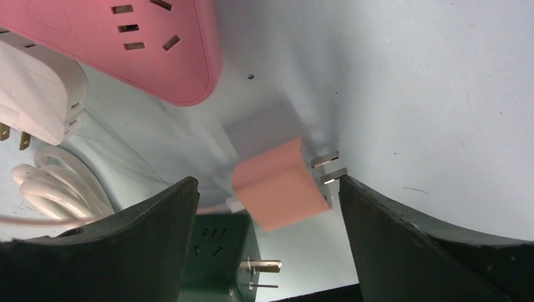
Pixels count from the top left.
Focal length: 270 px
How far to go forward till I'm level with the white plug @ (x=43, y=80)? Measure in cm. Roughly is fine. Close to 3 cm.
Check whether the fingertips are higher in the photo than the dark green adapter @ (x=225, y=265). Yes.
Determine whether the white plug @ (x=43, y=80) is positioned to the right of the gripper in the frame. no
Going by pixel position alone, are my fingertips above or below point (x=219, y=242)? The fingertips appear above point (x=219, y=242) in the photo.
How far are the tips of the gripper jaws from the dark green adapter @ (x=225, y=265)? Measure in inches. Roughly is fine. My estimate: 2 in.
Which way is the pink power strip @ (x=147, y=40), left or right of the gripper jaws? Pretty sure it's left.
